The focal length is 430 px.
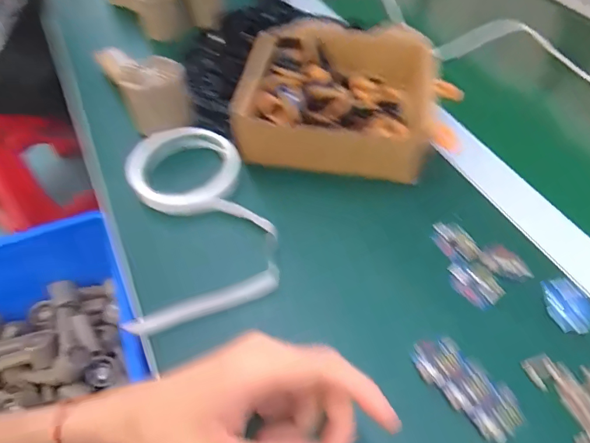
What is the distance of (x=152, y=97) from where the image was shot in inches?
16.26

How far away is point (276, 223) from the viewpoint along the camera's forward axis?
1.371ft

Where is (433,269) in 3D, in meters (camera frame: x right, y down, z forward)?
(0.137, 0.047, 0.430)

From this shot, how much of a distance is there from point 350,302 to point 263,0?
0.39 metres

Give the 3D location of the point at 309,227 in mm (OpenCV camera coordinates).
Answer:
(14, 5, 424)

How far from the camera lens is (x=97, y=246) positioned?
2.868ft

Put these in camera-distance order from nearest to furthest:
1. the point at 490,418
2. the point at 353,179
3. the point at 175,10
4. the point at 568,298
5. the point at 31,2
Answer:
the point at 490,418, the point at 568,298, the point at 353,179, the point at 175,10, the point at 31,2

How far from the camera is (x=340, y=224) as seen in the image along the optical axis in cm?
42.2

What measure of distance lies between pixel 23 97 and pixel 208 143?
1.888 ft

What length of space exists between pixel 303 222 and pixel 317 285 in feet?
0.25

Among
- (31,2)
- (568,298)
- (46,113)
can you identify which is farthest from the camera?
(46,113)

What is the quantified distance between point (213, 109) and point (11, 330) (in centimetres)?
75.1

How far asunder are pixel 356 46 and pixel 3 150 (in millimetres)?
896

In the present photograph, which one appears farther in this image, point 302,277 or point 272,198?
point 302,277

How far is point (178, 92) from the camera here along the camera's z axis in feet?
1.34

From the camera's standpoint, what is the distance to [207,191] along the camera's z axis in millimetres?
370

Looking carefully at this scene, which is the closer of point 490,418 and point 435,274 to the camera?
point 490,418

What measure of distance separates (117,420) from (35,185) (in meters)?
0.99

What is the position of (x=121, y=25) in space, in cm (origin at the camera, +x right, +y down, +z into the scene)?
(-25.0, -28.2, 62.4)

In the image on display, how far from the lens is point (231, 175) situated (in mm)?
381

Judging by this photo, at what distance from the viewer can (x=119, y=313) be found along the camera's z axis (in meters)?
0.91

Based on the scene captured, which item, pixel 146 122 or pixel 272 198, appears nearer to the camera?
pixel 272 198

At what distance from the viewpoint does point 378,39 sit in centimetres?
41.4
